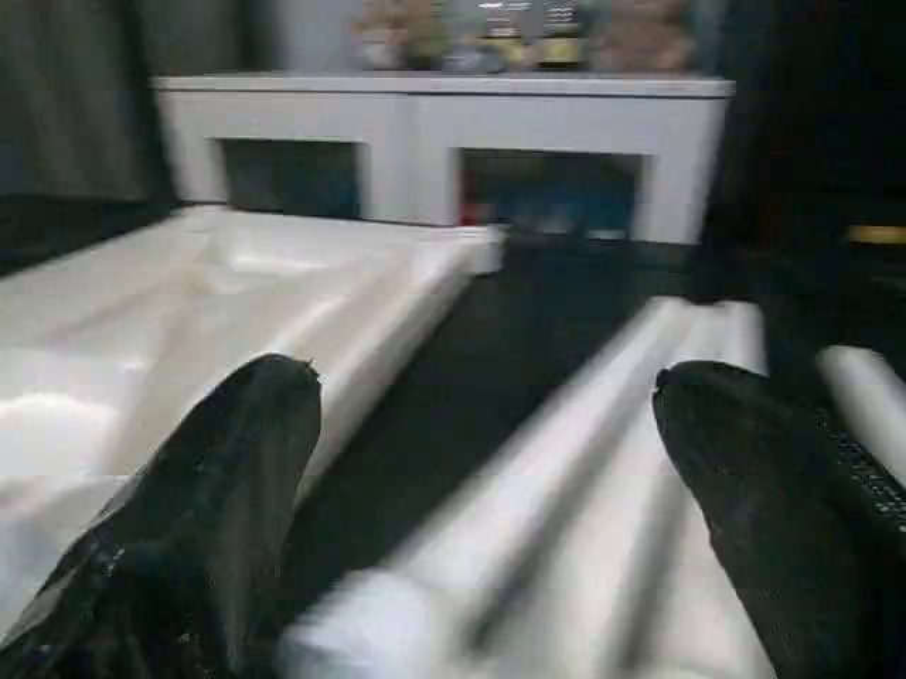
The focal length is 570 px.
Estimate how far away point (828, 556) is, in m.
0.07
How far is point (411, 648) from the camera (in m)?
0.17
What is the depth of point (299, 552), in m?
0.25
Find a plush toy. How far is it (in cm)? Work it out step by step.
Position in the image: (646, 38)
Edge pixels: (598, 36), (690, 36)
Apparent span = 690 - 598 = 92 px
Actual span ≈ 14.8 cm
Depth = focal length * actual span / apparent span = 570 * 14.8 / 92 = 91.7 cm
